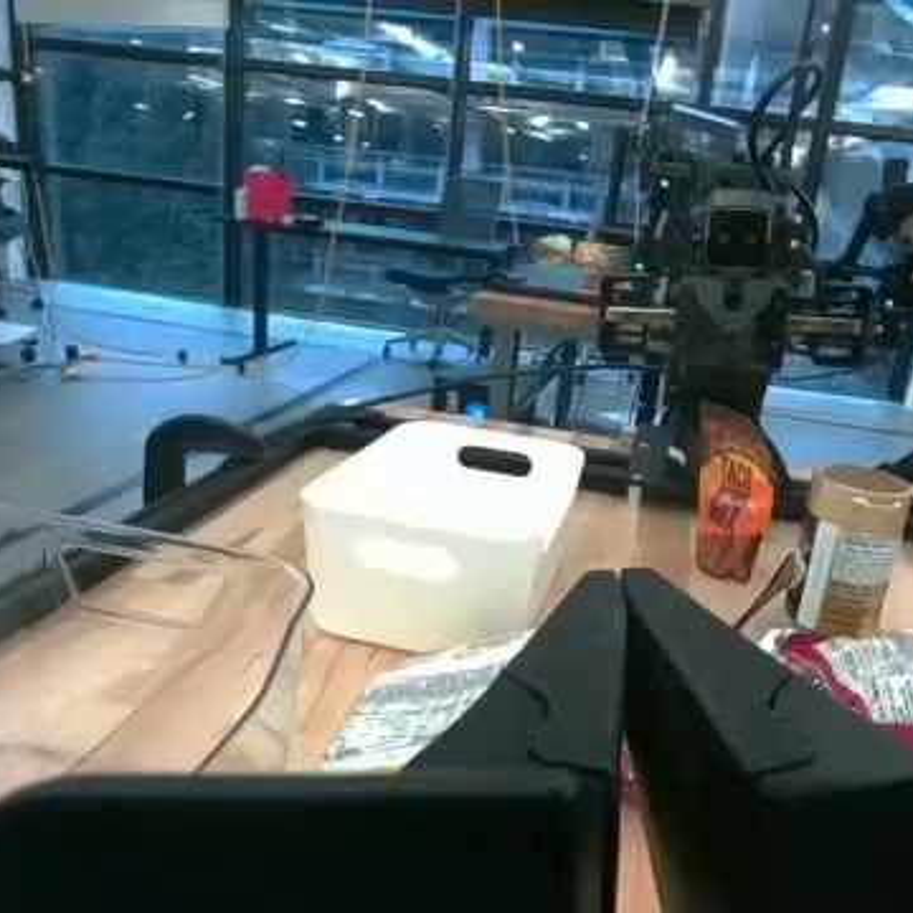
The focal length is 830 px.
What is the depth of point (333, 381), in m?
4.160
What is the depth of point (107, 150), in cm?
451.7
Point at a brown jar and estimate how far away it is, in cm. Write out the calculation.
Location: (850, 549)
Opposite edges: (809, 548), (895, 557)
Size in pixels = sqrt((895 - 809)**2 + (557 - 548)**2) = 86 px
True size ~ 5.0 cm
Depth = focal length * true size / size in pixels = 830 * 5.0 / 86 = 48.3 cm
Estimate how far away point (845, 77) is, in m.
4.128
